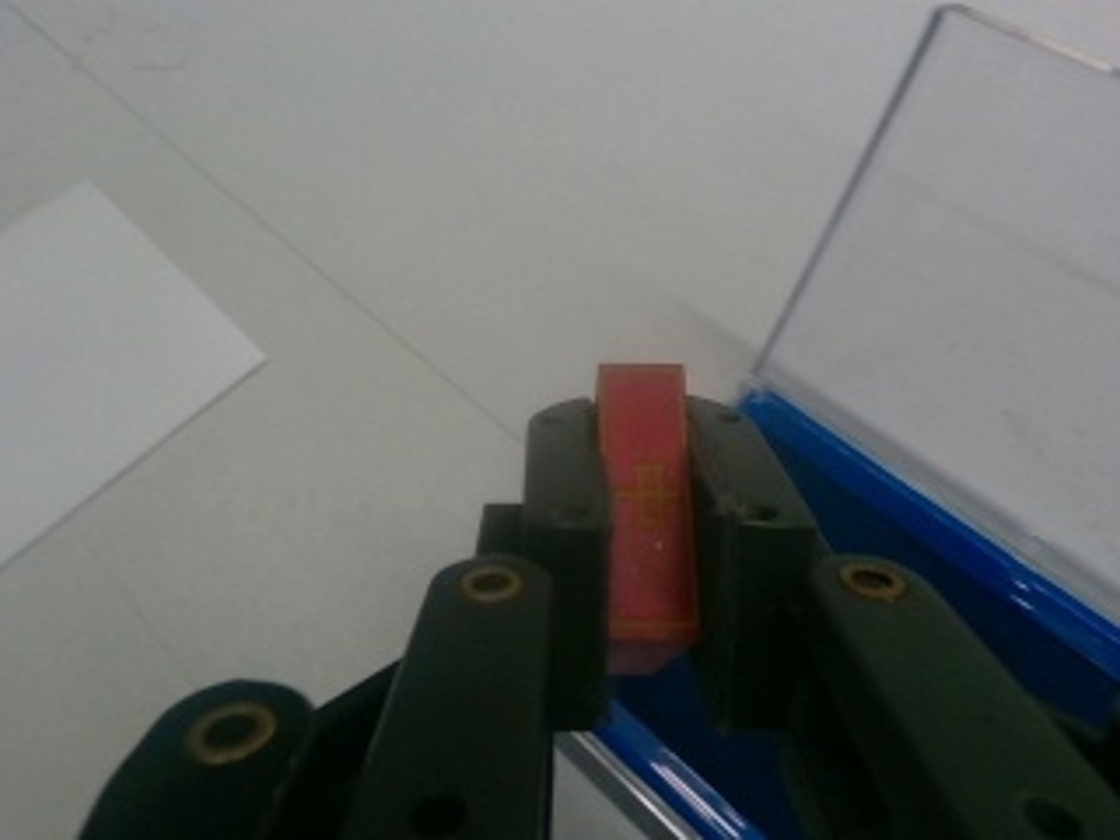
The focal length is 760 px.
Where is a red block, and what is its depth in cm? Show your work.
Location: (642, 390)
Edge pixels: (641, 367), (655, 671)
Size in pixels = sqrt((655 - 641)**2 + (671 - 367)**2) = 304 px
True size ~ 3.8 cm
Depth = focal length * true size / size in pixels = 760 * 3.8 / 304 = 9.5 cm
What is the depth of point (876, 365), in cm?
19.6
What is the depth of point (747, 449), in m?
0.091
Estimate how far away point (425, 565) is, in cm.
17.8
